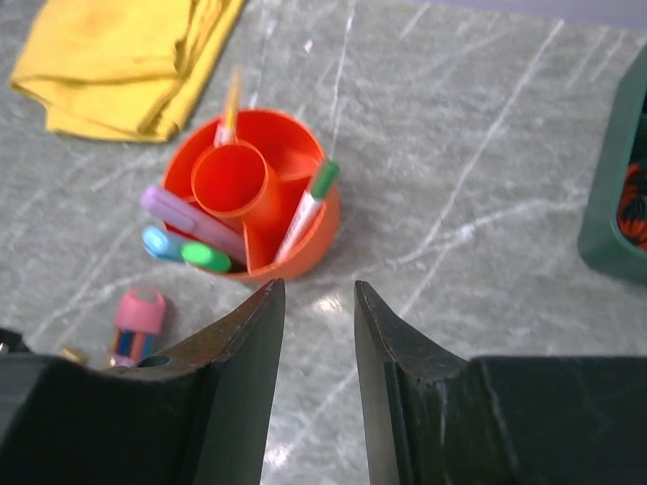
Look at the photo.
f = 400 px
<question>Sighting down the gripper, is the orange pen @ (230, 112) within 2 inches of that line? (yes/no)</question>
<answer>no</answer>
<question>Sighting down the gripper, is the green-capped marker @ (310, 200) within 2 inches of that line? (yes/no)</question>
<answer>no</answer>
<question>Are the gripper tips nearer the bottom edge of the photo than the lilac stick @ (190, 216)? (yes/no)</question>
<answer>yes</answer>
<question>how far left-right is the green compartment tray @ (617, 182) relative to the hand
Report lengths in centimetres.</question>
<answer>right by 21.9</answer>
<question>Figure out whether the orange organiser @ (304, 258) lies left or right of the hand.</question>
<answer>left</answer>
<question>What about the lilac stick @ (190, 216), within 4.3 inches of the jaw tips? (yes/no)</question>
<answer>no</answer>
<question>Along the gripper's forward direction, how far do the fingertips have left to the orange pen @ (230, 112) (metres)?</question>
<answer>0.213</answer>
